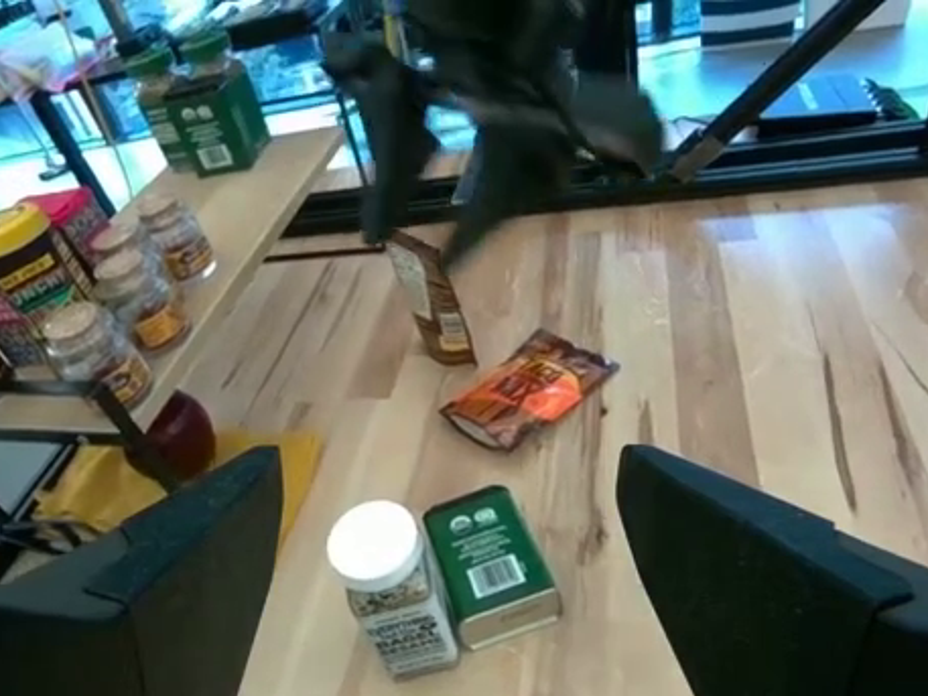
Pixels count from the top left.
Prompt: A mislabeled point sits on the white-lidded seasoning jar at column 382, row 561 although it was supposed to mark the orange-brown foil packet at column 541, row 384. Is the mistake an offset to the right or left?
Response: left

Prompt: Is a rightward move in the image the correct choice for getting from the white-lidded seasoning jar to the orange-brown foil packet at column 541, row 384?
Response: yes

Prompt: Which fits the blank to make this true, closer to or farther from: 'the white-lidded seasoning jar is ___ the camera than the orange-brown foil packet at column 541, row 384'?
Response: closer to

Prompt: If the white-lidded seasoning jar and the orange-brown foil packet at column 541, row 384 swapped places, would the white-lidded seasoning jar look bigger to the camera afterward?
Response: no

